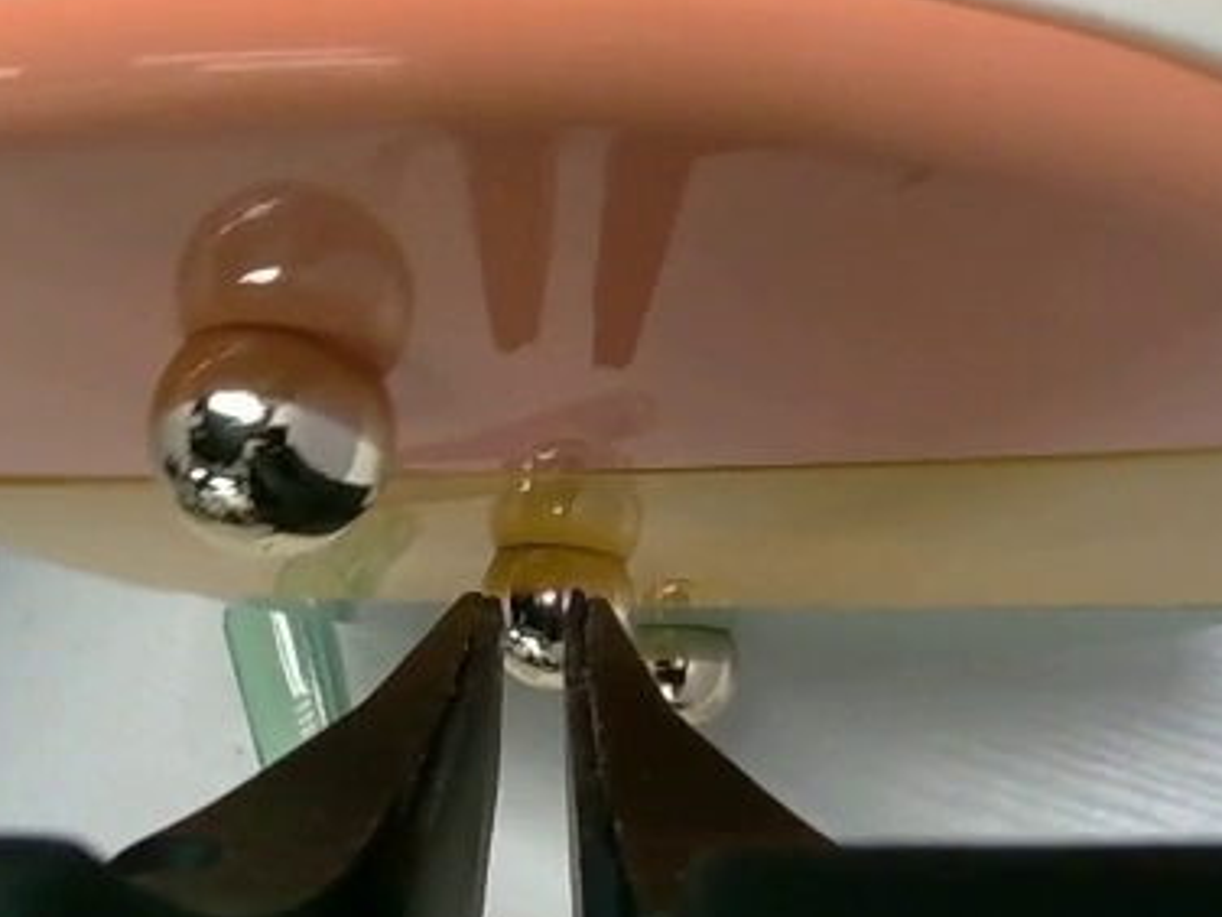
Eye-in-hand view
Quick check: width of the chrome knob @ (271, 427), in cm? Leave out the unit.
2.2

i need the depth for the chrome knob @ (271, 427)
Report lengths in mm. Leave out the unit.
114

